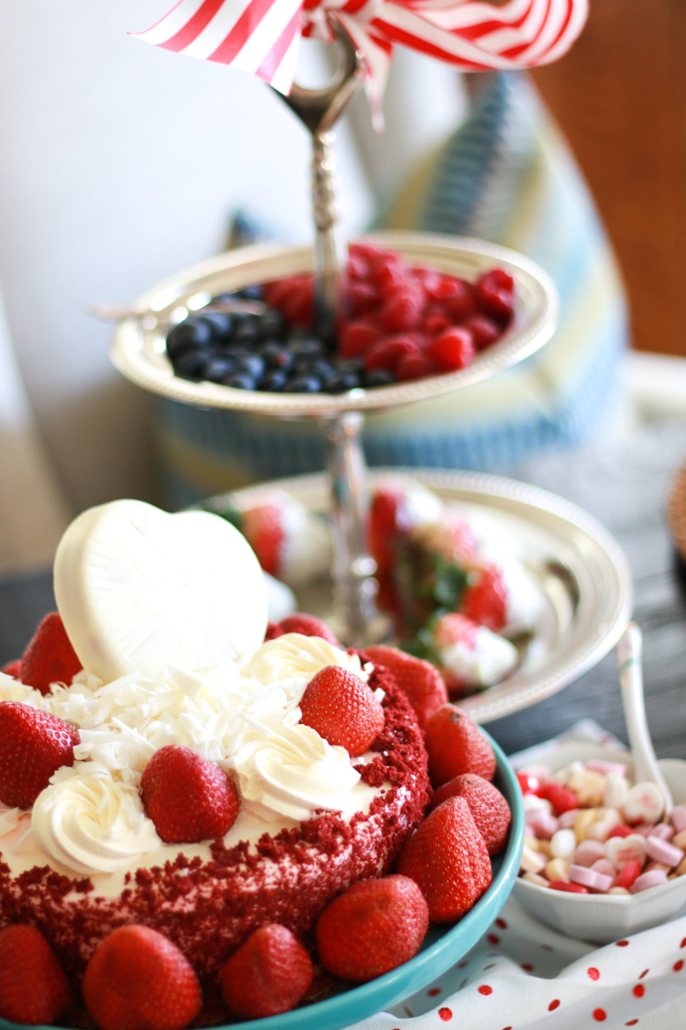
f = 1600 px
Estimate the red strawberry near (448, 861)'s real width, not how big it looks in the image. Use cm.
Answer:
3.3
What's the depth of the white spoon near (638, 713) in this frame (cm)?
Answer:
69.5
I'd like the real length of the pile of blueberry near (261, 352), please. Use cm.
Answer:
11.4
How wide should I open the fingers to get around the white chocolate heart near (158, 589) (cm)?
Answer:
8.2
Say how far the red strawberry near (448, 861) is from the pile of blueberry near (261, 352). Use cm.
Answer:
31.5
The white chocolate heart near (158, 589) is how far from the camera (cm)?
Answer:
61.9
